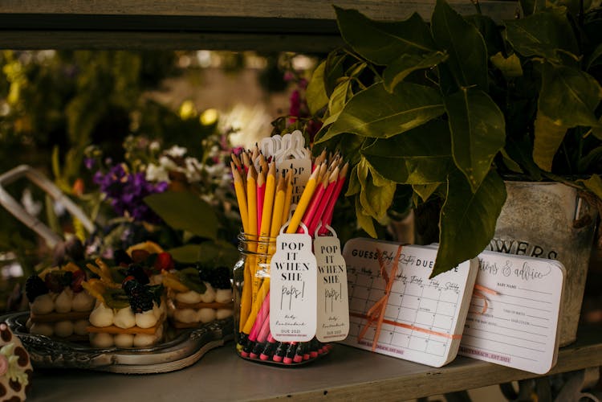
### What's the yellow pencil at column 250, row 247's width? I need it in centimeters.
0.6cm

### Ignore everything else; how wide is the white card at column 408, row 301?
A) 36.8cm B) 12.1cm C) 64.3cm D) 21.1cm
B)

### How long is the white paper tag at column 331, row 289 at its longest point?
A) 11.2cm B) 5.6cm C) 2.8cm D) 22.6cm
A)

